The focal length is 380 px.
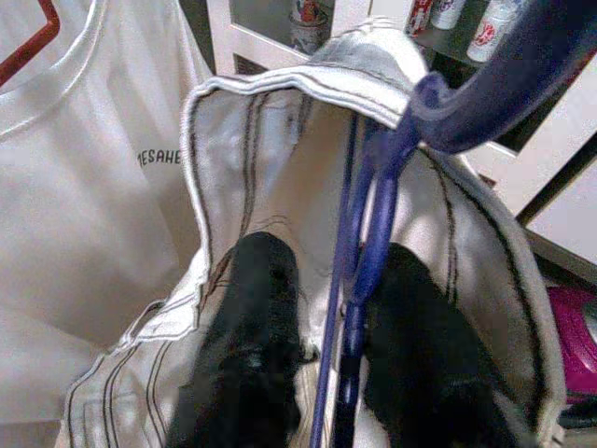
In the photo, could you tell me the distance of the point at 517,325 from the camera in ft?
0.252

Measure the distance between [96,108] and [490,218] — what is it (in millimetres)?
284

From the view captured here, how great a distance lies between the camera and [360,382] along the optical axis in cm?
8.1

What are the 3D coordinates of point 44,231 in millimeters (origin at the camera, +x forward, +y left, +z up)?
(269, 180, -8)

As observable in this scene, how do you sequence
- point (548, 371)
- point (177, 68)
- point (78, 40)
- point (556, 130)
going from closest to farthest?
1. point (548, 371)
2. point (78, 40)
3. point (177, 68)
4. point (556, 130)

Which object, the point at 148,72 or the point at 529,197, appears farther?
the point at 529,197

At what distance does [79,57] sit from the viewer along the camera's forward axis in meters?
0.251

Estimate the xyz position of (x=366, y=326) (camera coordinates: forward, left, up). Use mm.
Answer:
(79, -15, -22)

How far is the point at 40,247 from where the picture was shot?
0.892 feet

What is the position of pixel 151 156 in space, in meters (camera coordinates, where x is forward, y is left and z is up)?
(0.347, 0.133, 0.060)

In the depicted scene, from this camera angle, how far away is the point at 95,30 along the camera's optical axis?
0.833 feet

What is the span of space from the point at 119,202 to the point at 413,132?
314mm

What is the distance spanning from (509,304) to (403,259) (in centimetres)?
2.3

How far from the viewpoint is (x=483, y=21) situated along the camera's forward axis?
0.549m

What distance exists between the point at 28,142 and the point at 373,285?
25.2 centimetres

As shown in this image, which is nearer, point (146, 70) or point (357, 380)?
point (357, 380)

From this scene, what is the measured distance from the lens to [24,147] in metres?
0.237

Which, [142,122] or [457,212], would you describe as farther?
[142,122]

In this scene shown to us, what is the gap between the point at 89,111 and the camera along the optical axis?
27.1cm

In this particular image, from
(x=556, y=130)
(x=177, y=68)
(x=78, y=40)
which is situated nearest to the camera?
(x=78, y=40)

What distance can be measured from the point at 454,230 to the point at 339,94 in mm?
42

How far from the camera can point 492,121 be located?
0.046 metres
